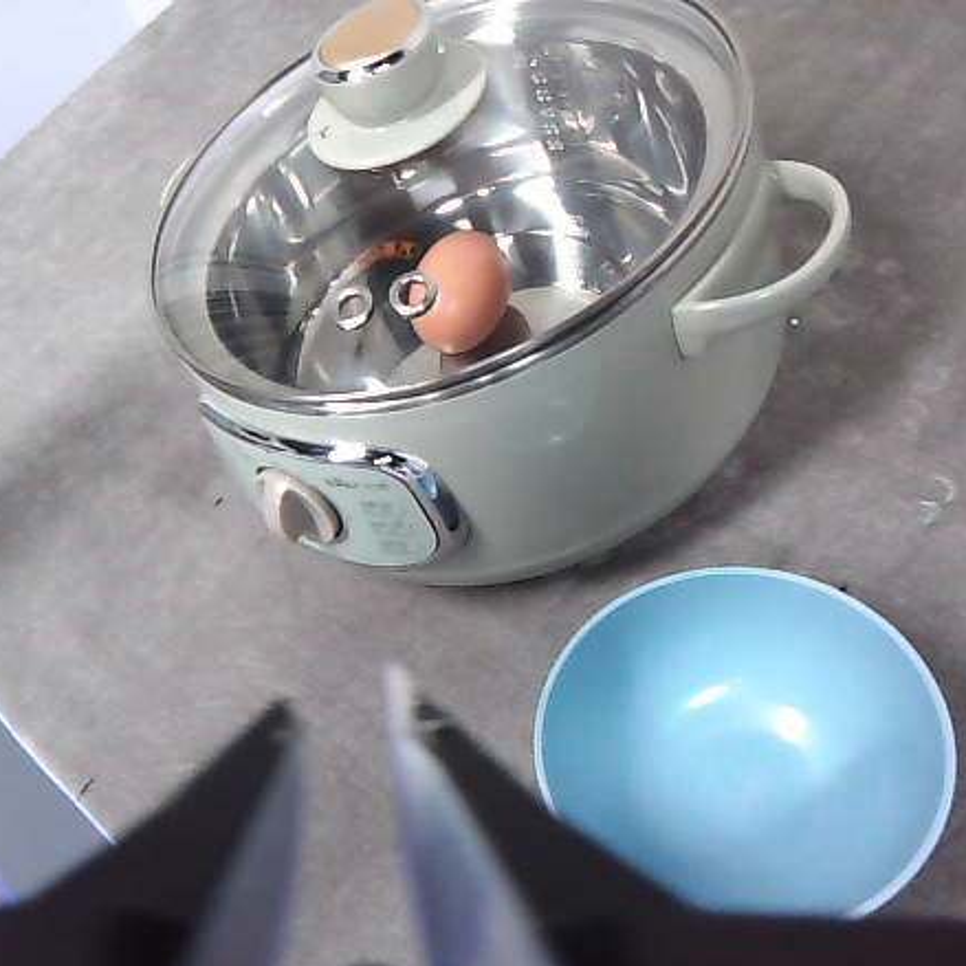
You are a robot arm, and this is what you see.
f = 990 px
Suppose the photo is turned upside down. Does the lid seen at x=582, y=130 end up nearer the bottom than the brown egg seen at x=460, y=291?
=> yes
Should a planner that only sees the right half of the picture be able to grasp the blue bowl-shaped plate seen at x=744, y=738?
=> yes
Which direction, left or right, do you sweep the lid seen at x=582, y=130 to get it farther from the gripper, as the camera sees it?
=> right
